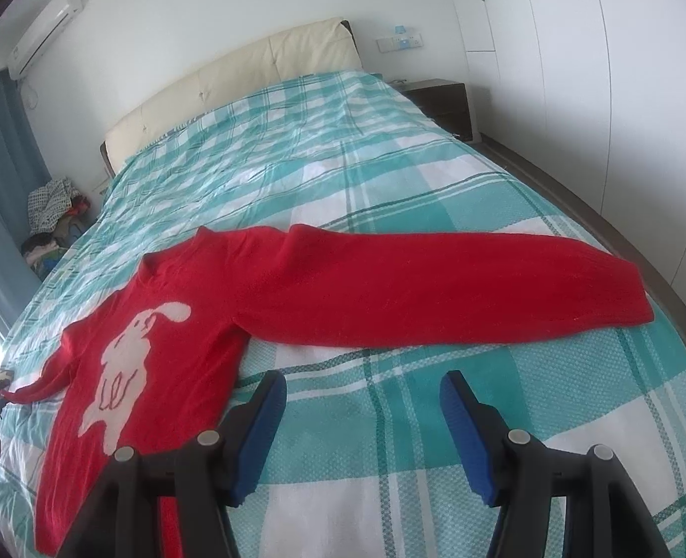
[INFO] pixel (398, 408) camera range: 7.1 inches
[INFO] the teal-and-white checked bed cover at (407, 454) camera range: 6.0 inches
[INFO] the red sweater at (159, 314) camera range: 13.6 inches
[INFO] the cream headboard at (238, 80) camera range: 50.9 inches
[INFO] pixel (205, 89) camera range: 51.1 inches
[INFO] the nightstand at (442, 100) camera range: 49.2 inches
